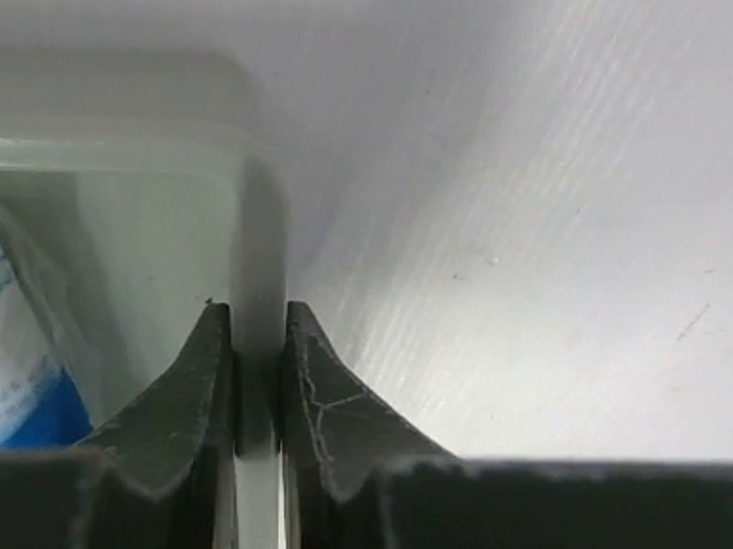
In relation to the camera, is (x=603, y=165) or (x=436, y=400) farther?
(x=436, y=400)

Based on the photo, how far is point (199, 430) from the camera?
0.272ft

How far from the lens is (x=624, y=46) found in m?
0.123

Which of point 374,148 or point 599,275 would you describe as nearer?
point 374,148

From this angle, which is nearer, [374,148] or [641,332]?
[374,148]

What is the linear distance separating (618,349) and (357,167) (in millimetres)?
79

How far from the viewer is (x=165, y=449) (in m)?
0.076

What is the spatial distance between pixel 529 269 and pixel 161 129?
86mm

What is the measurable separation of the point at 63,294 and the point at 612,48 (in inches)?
4.62

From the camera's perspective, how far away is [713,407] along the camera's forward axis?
19.3 centimetres

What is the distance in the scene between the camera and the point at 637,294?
0.164 m

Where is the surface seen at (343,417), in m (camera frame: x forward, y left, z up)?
(0.089, 0.003, -0.017)

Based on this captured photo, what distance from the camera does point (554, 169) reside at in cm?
14.0

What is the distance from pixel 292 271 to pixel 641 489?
4.77 inches

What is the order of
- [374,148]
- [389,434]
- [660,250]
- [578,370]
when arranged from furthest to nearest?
[578,370]
[660,250]
[374,148]
[389,434]

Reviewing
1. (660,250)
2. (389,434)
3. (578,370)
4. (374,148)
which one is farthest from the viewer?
(578,370)

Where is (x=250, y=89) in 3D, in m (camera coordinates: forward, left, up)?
(0.120, 0.019, 0.031)

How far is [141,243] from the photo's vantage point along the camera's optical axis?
0.147 metres

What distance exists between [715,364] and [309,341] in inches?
4.31

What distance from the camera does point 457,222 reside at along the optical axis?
0.482 ft

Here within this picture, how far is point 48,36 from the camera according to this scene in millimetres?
114

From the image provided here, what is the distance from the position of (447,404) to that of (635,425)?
4.8 cm

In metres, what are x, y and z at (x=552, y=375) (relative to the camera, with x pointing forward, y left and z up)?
(0.182, -0.043, -0.023)
